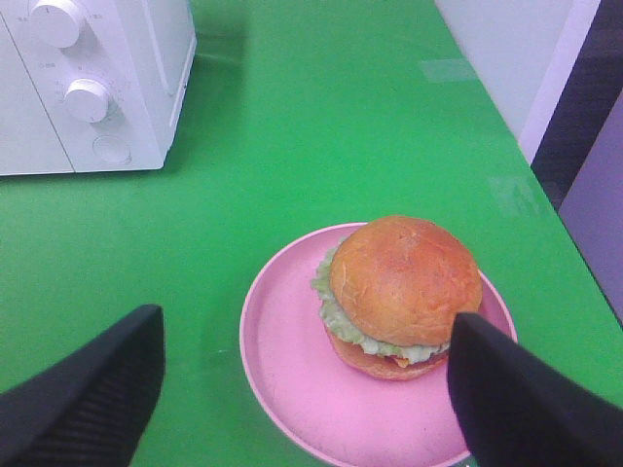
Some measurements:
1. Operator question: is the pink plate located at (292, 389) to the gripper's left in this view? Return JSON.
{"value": true}
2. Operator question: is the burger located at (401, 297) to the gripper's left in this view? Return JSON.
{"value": false}
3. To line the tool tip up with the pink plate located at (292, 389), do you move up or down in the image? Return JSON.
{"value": "down"}
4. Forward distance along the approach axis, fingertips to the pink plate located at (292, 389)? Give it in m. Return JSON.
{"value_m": 0.191}
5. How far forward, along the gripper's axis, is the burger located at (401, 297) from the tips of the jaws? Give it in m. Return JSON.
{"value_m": 0.171}
